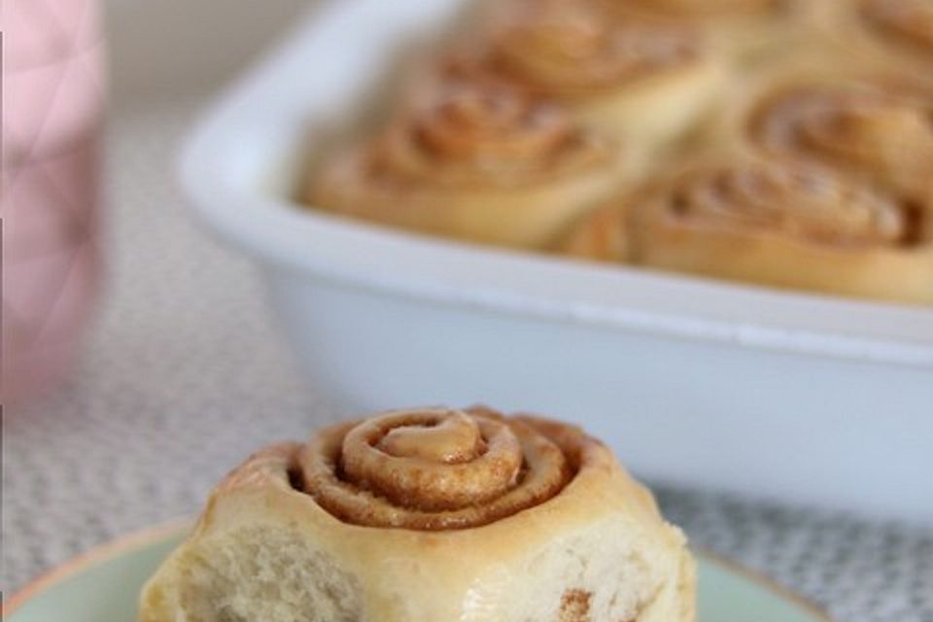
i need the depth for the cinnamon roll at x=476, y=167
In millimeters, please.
622
